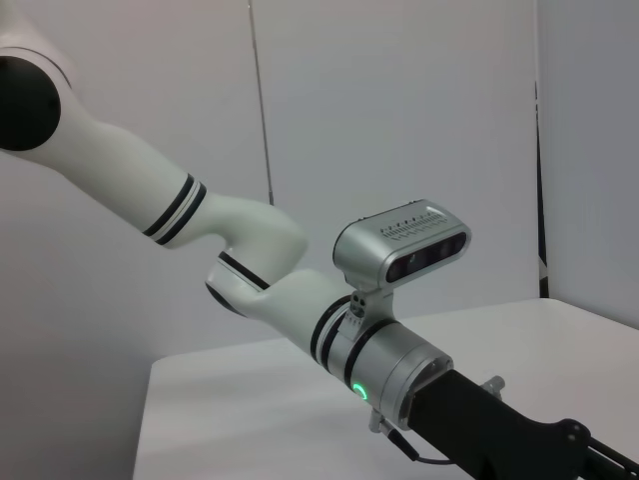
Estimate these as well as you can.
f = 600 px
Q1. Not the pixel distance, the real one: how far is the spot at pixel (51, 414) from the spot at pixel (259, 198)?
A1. 38.3 cm

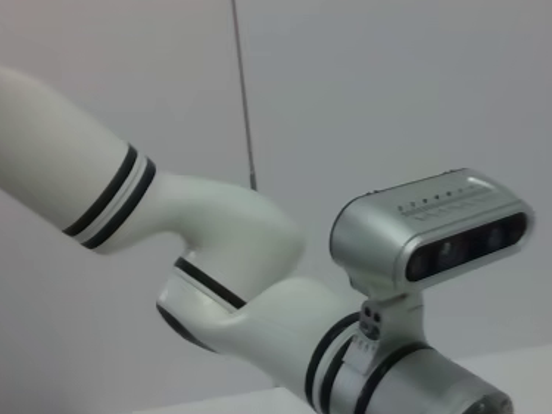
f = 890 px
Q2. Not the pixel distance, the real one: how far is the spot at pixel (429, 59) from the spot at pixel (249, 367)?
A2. 33.4 cm

